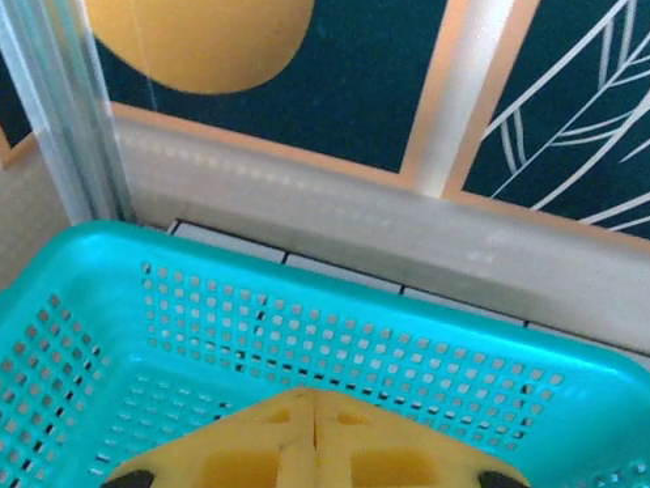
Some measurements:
Q1. Give the depth of the surface at (633, 394) relative to the camera.
1) 6.4 inches
2) 10.7 inches
3) 2.3 inches
4) 3.9 inches
A1. 2

Q2. How far back from the lens is the surface at (581, 83)?
1) 19.5 inches
2) 10.6 inches
3) 5.8 inches
A2. 2

Q3. the depth at the surface at (260, 377)?
1) 21.6 inches
2) 13.5 inches
A3. 2

Q4. I need the actual distance from the surface at (633, 394) to the surface at (260, 377), not the on-screen one.
1) 2.3 inches
2) 4.4 inches
3) 8.4 inches
4) 1.2 inches
A4. 3

Q5. How far back from the lens is the surface at (130, 88)?
1) 19.9 inches
2) 13.9 inches
A5. 2

